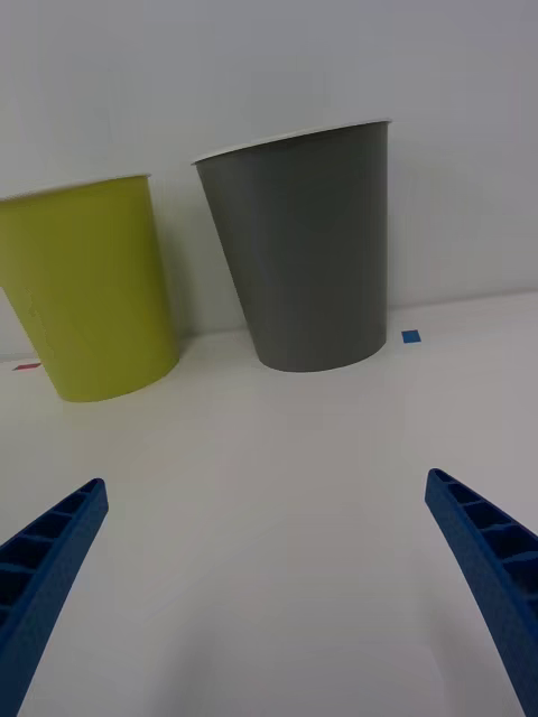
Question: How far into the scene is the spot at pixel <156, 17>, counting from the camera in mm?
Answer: About 498 mm.

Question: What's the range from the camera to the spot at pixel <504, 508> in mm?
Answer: About 258 mm.

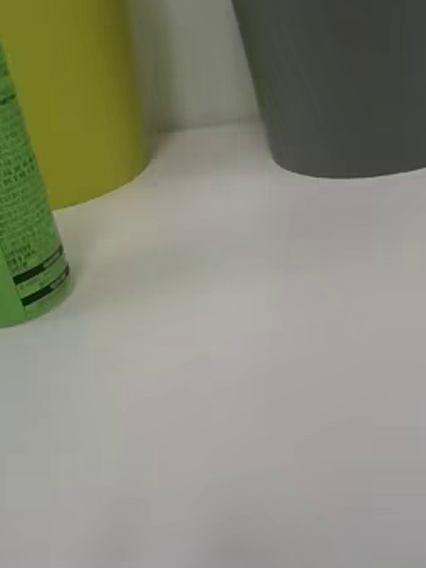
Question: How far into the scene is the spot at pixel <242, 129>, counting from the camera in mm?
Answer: About 600 mm.

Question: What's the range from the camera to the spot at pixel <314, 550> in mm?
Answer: About 198 mm.

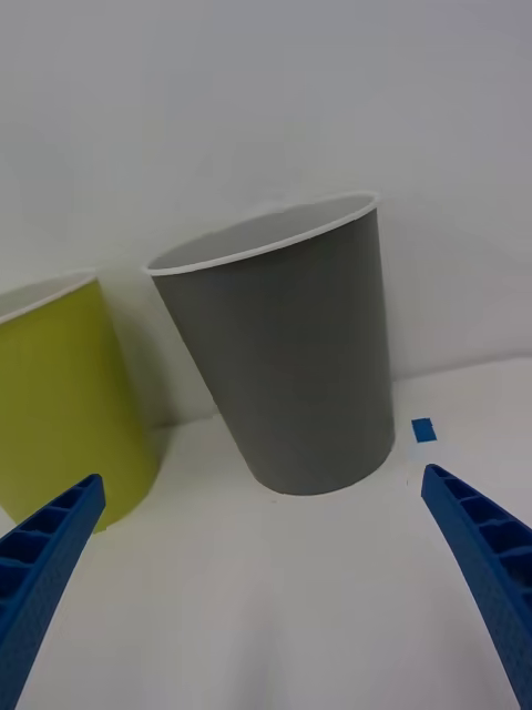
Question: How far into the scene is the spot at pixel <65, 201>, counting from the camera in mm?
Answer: About 465 mm.

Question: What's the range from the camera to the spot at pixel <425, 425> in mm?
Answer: About 441 mm.

